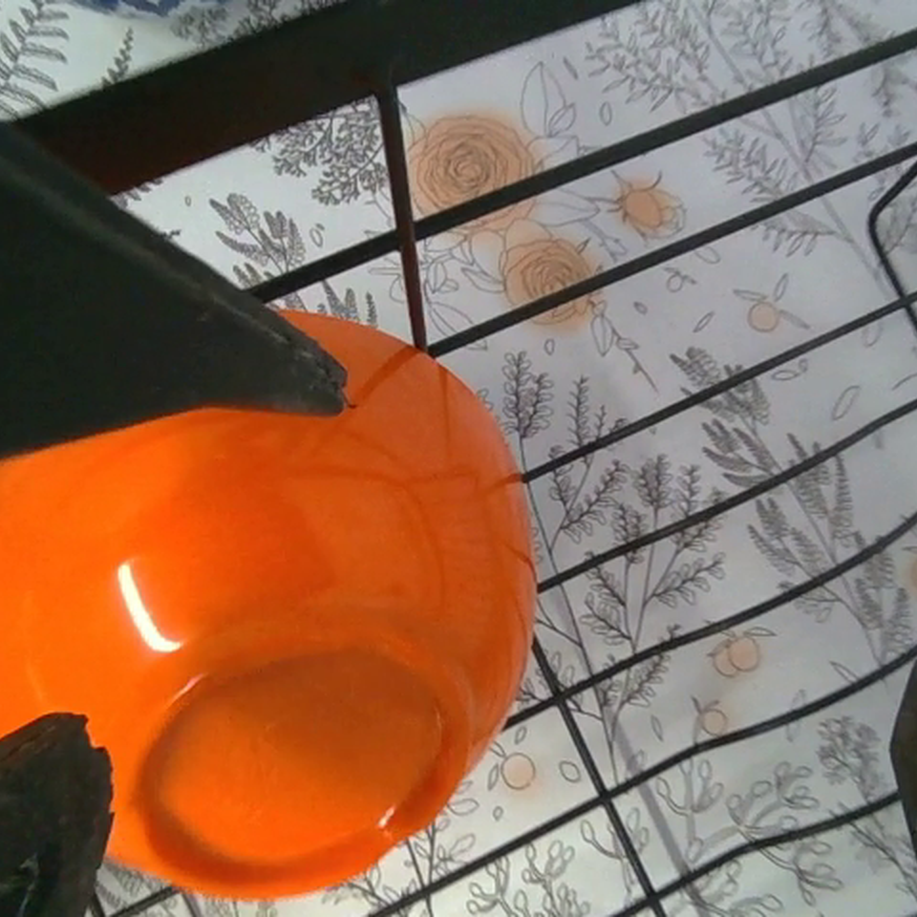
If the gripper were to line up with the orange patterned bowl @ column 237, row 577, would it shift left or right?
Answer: The orange patterned bowl @ column 237, row 577? left.
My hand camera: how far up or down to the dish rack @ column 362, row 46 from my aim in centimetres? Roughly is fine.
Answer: Go 7 cm up.
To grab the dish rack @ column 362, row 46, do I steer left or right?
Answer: I'd say left.
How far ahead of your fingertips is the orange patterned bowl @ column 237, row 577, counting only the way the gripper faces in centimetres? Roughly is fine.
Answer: About 3 cm, forward only.
